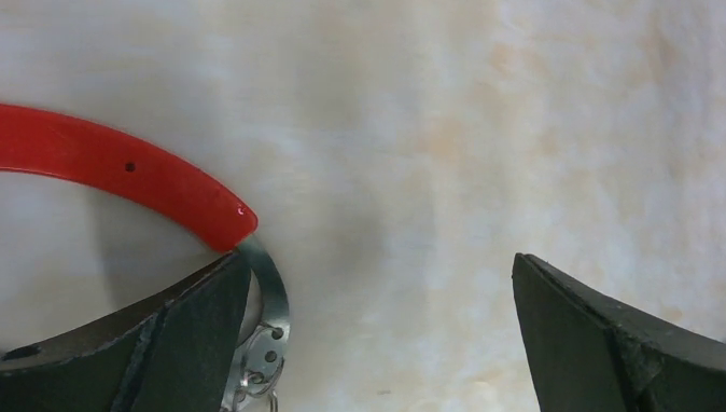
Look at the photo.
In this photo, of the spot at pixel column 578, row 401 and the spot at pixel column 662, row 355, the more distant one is the spot at pixel column 578, row 401.
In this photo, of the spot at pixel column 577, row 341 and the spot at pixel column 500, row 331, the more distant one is the spot at pixel column 500, row 331.
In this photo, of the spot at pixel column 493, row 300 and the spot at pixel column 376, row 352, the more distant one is the spot at pixel column 493, row 300.
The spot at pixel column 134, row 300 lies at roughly 138 mm from the camera.
